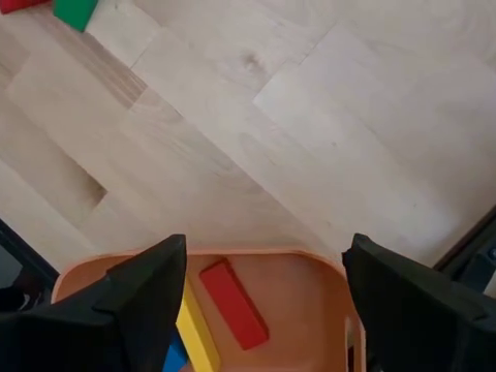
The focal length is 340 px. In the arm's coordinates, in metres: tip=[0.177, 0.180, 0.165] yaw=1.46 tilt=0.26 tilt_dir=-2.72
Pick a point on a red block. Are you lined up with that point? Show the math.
Red block: at (234, 303)
Going straight down, the gripper lands at: (279, 182)
Offset right in the image ~ -0.035 m
Offset up in the image ~ -0.099 m
Image right, in the arm's axes = (cos(yaw), sin(yaw)) = (cos(1.46), sin(1.46)) = (0.111, 0.994)
Image up, in the arm's axes = (-sin(yaw), cos(yaw)) = (-0.994, 0.111)
Move = offset right * image right + offset up * image up = -0.035 * (0.111, 0.994) + (-0.099) * (-0.994, 0.111) = (0.095, -0.046) m
Target = tip + move = (0.177, 0.180) + (0.095, -0.046) = (0.272, 0.134) m
Distance to move = sqrt(0.095**2 + (-0.046)**2) = 0.106 m
Lined up (within 0.02 m)? 0.106 >= 0.02, so no
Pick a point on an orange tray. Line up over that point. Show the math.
Orange tray: at (318, 271)
Going straight down, the gripper lands at: (279, 182)
Offset right in the image ~ 0.034 m
Offset up in the image ~ -0.074 m
Image right, in the arm's axes = (cos(yaw), sin(yaw)) = (cos(1.46), sin(1.46)) = (0.111, 0.994)
Image up, in the arm's axes = (-sin(yaw), cos(yaw)) = (-0.994, 0.111)
Move = offset right * image right + offset up * image up = 0.034 * (0.111, 0.994) + (-0.074) * (-0.994, 0.111) = (0.077, 0.026) m
Target = tip + move = (0.177, 0.180) + (0.077, 0.026) = (0.254, 0.206) m
Distance to move = sqrt(0.077**2 + 0.026**2) = 0.081 m
Lined up before the move (within 0.02 m)? 0.081 >= 0.02, so no
